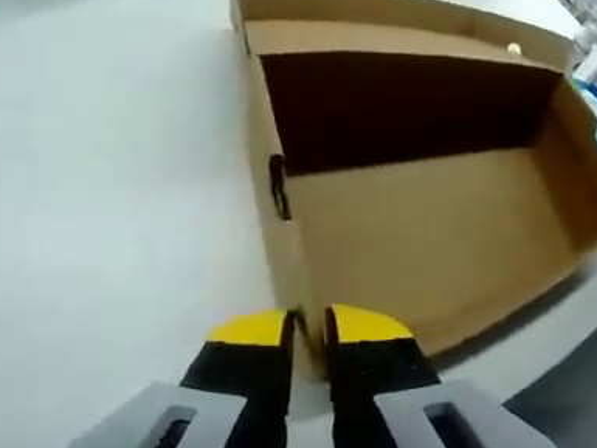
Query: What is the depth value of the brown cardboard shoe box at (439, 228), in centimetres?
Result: It's about 21.5 cm away.
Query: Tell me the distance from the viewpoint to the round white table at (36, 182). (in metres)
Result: It's 0.193 m away.
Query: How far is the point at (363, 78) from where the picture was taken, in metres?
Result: The camera is 0.173 m from the point at (363, 78).
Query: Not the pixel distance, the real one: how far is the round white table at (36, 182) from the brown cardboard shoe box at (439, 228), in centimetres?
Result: ~30.4 cm
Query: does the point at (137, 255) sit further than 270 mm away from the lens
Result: nope
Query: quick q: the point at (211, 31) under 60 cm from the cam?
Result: yep
